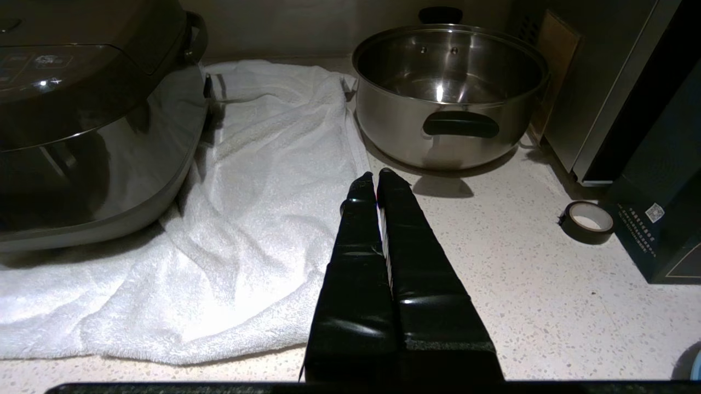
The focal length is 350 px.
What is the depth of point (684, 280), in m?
0.347
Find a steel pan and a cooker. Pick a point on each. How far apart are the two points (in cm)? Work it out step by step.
Steel pan: at (449, 93), depth ~ 56.0 cm
Cooker: at (93, 121), depth ~ 27.7 cm
Difference across the image ~ 38.0 cm
Depth difference = 56.0 - 27.7 = 28.3 cm
Total distance = sqrt(difference across the image**2 + depth difference**2) = sqrt(38.0**2 + 28.3**2) = 47.4 cm
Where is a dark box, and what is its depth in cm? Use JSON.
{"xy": [662, 219], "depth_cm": 34.2}
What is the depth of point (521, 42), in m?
0.490
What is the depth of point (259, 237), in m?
0.390
